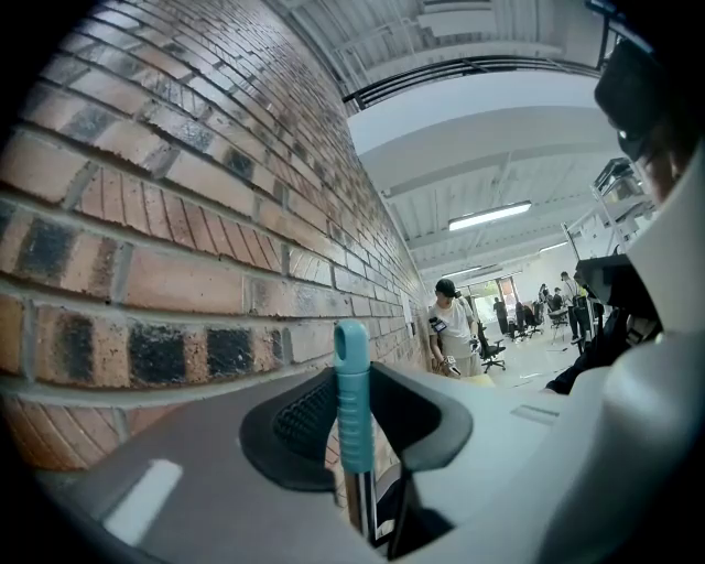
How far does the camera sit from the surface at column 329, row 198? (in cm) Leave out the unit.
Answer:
42.0
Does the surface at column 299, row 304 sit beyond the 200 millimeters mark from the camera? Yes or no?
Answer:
yes
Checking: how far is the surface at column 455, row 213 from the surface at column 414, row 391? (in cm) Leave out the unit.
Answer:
320.1
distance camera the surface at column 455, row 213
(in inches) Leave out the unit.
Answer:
96.6
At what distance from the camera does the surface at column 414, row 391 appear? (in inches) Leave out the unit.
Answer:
2.5
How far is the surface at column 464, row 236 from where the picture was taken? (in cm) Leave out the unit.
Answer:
325.9
